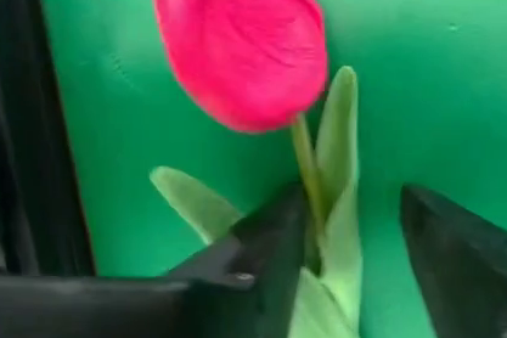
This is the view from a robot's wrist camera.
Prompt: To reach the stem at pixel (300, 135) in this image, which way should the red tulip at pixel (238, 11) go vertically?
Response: down

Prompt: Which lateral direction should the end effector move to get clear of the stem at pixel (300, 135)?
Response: right

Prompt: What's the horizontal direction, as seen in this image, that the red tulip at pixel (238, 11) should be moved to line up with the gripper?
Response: right

